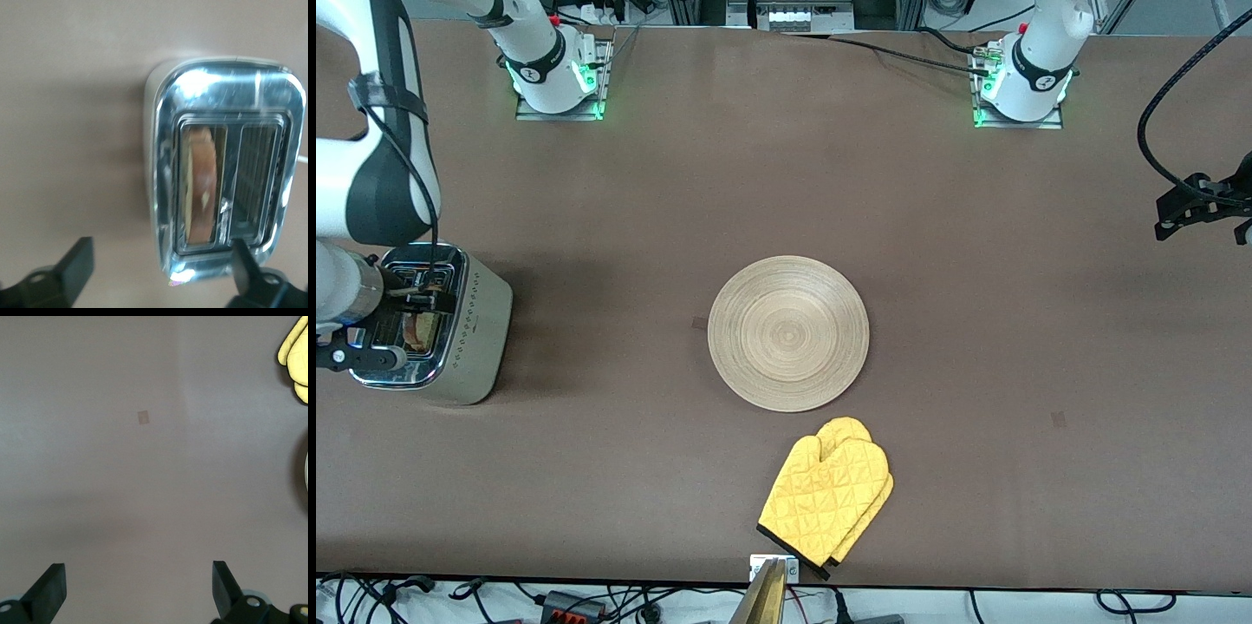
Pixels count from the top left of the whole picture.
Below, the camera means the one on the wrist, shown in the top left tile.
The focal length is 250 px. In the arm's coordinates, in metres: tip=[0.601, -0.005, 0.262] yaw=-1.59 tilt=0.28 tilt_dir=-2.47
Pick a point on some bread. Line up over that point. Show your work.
Bread: pixel (199, 186)
Going straight down, the gripper lands at: (153, 185)
Error right in the image ≈ 0.033 m
Error up in the image ≈ 0.021 m
Image right, in the arm's axes = (cos(yaw), sin(yaw)) = (cos(-1.59), sin(-1.59)) = (-0.019, -1.000)
Image up, in the arm's axes = (-sin(yaw), cos(yaw)) = (1.000, -0.019)
Move = error right · image right + error up · image up = 0.033 · (-0.019, -1.000) + 0.021 · (1.000, -0.019) = (0.020, -0.033) m
New position = tip + move = (0.601, -0.005) + (0.020, -0.033) = (0.621, -0.038) m
Distance to move = √(0.020² + (-0.033)²) = 0.039 m
Lined up already (within 0.02 m)? 0.039 ≥ 0.02, so no
